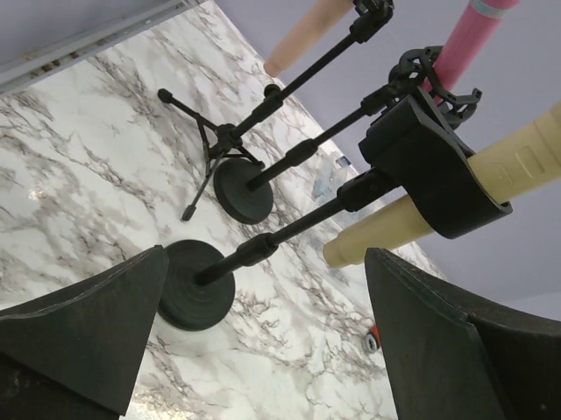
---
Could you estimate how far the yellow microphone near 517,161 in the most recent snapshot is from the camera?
7.5 in
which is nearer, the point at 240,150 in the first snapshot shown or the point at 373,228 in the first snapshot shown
the point at 373,228 in the first snapshot shown
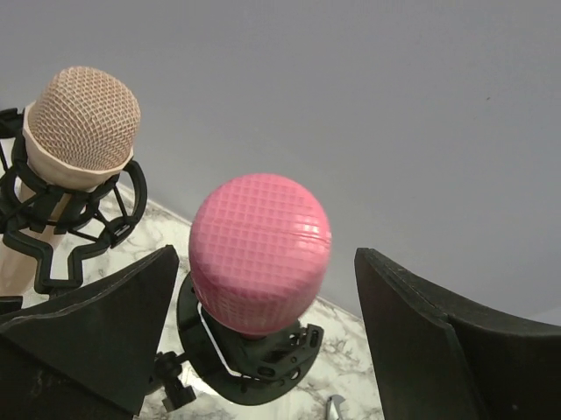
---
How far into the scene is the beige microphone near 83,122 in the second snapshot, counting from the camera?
5.9 in
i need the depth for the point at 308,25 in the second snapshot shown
15.6 in
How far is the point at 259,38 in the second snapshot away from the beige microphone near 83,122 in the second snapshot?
12.5 in
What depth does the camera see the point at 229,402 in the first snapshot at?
15.5 in
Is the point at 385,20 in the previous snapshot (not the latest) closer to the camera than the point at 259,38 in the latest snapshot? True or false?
true
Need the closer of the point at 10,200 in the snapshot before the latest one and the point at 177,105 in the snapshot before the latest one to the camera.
the point at 10,200 in the snapshot before the latest one
